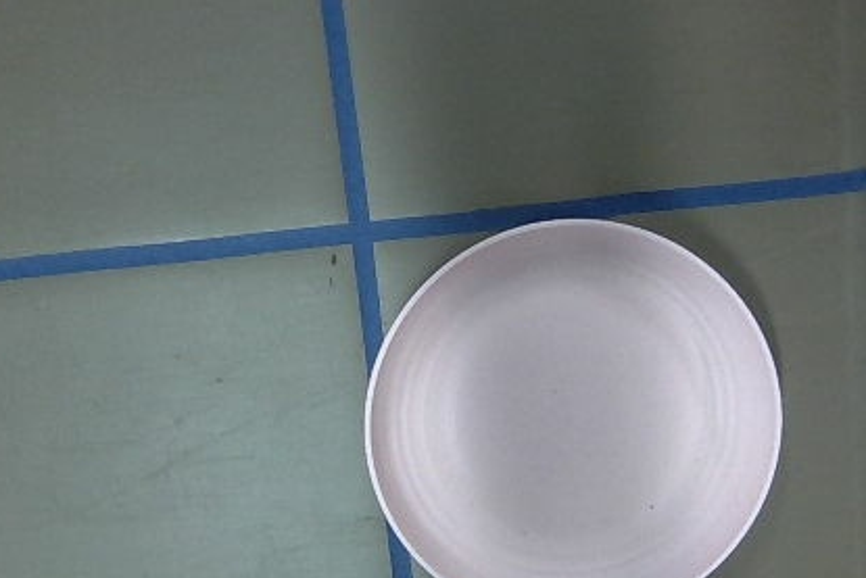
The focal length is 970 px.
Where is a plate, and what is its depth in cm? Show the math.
Location: (572, 391)
Endpoints: (366, 422), (781, 422)
Span in the image = 781 - 366 = 415 px
Real span ≈ 20.0 cm
Distance = focal length * real span / span in the image = 970 * 20.0 / 415 = 46.7 cm
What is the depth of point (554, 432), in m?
0.486
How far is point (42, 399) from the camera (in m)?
0.478
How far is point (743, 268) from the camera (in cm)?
47.8
